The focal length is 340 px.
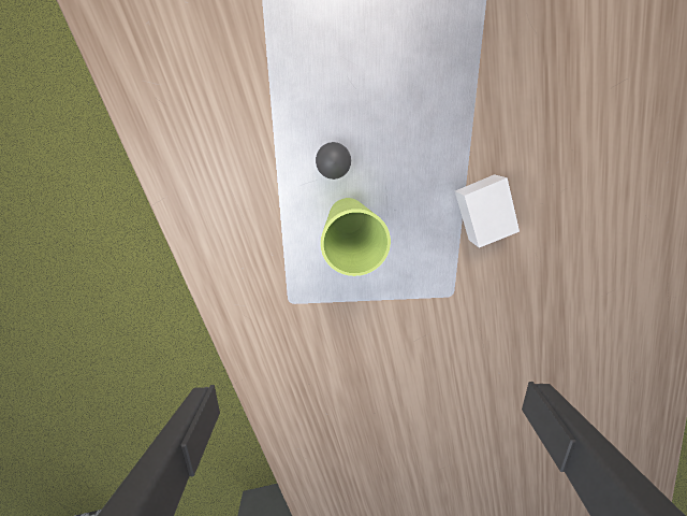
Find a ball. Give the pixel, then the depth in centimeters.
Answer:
[333,160], 35.5 centimeters

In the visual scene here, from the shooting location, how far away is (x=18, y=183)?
1.184 meters

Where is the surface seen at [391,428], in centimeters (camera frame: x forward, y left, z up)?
(54.7, -7.8, -27.6)

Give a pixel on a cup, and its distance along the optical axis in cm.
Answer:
[354,239], 40.2 cm

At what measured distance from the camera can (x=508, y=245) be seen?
1.460ft

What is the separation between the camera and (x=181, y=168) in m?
0.387

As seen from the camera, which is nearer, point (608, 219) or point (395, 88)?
point (395, 88)

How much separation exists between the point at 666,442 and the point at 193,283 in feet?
2.745

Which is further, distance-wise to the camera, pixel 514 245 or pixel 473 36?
pixel 514 245

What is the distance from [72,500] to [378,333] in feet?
7.330

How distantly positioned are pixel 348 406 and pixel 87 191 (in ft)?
4.072

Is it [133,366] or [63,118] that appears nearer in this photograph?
[63,118]

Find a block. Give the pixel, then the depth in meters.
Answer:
[487,210], 0.394 meters

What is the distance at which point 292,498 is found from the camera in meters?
0.591

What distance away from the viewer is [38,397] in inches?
59.20

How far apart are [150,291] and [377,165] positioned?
1.284m

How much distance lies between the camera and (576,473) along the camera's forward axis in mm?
96

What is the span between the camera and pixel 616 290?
1.574ft

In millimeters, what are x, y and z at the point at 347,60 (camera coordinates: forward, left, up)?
(358, -4, 209)

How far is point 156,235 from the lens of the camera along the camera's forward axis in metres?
1.278
